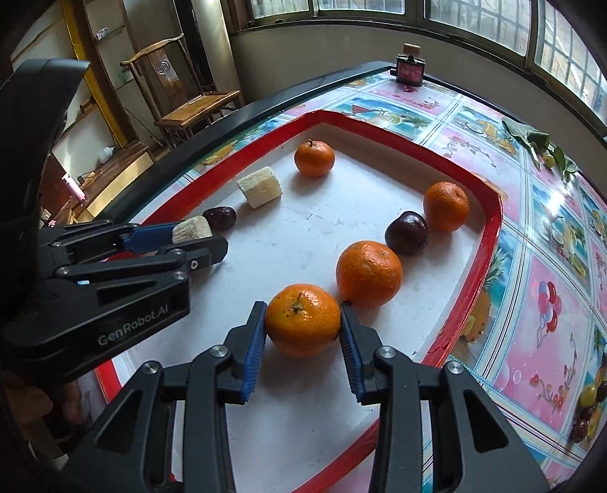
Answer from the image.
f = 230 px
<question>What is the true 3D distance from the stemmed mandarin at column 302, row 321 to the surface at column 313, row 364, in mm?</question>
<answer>41</answer>
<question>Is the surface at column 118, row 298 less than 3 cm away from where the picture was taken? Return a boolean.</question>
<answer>false</answer>
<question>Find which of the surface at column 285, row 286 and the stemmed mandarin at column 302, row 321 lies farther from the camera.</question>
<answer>surface at column 285, row 286</answer>
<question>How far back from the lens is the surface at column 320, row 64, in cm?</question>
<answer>110.8</answer>
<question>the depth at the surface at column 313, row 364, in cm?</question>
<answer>12.0</answer>
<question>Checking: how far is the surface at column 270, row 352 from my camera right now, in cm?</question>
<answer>12.6</answer>
